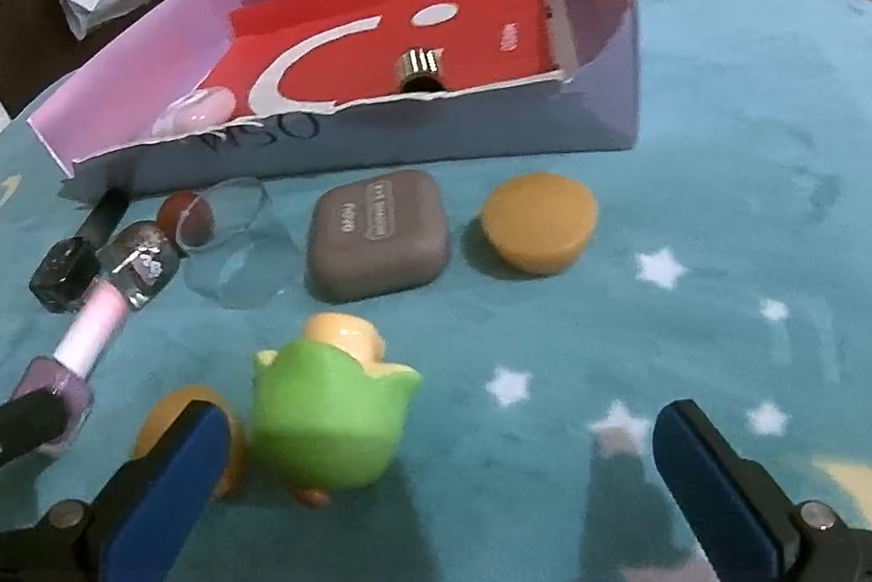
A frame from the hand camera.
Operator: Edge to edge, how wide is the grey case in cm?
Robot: About 5 cm across.
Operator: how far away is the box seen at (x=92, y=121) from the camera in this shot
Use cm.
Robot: Maybe 27 cm.
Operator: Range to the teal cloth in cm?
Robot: Somewhere near 15 cm.
